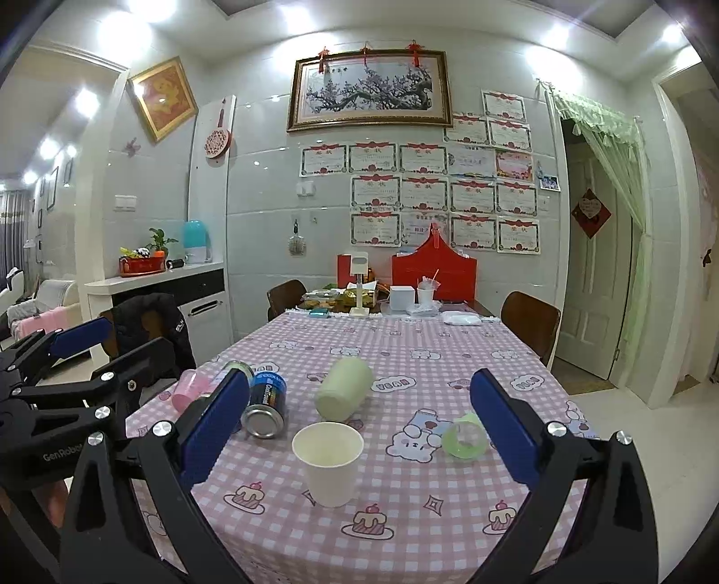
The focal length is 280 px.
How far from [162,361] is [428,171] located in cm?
153.1

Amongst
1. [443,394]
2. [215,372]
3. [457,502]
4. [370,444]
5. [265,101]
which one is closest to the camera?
[457,502]

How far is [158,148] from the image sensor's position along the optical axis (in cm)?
125.0

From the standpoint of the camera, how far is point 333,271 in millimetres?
1580

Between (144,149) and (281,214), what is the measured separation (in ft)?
3.367

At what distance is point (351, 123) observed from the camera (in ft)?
4.542

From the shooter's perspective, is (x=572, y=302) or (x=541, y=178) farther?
(x=572, y=302)

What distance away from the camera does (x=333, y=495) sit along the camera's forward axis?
0.240 meters

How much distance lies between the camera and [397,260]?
132.2cm

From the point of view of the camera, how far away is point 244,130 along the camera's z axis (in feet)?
4.938

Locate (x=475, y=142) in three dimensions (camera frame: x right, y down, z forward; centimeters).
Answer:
(66.7, -86.0, 130.0)

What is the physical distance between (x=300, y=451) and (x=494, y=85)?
1946mm

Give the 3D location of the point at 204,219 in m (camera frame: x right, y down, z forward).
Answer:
(-1.036, -0.502, 1.631)

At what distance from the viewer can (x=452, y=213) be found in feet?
4.619

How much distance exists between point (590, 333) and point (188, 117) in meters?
3.610

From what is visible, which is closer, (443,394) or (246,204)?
(443,394)

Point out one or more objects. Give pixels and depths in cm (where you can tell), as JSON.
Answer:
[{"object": "white paper cup", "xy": [328, 465]}, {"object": "pale green cylinder", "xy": [344, 389], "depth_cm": 41.1}, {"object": "table", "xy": [450, 508], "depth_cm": 23.6}, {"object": "small green ring", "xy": [465, 436]}, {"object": "blue can", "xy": [265, 404], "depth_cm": 35.7}]

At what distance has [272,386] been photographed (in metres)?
0.414
